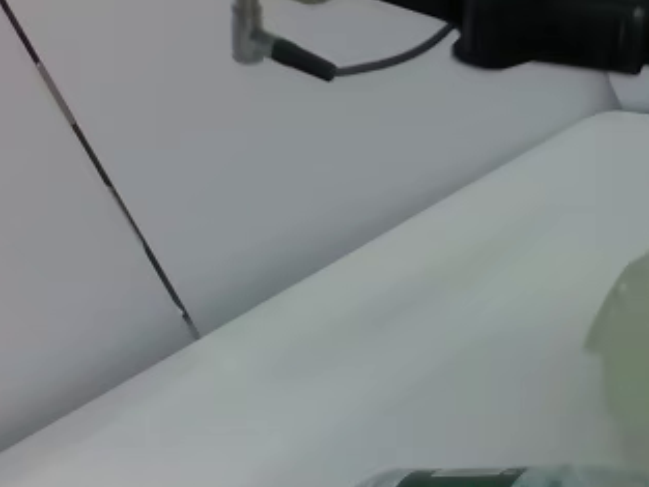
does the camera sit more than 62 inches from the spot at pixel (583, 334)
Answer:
No
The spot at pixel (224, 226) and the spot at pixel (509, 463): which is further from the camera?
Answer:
spot at pixel (224, 226)
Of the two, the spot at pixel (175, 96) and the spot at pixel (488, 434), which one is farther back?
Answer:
spot at pixel (175, 96)
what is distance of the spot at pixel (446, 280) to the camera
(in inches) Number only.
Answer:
31.6
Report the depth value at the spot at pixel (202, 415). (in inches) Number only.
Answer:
30.7
